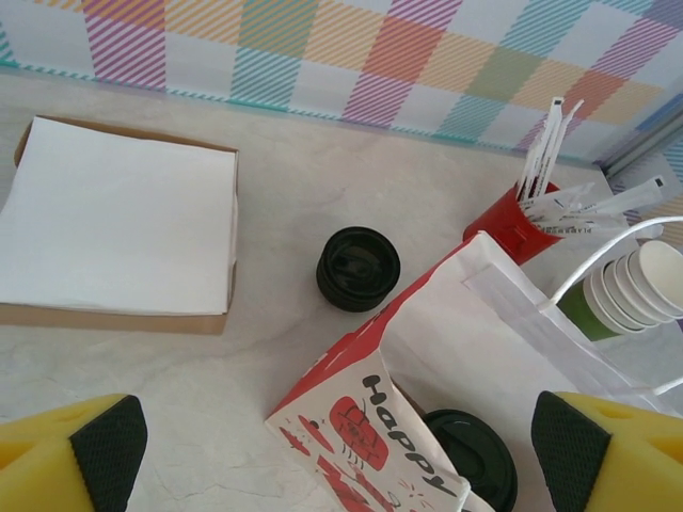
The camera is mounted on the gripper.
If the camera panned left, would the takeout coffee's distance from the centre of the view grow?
Yes.

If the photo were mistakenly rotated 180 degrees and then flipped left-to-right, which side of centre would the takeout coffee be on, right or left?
Right.

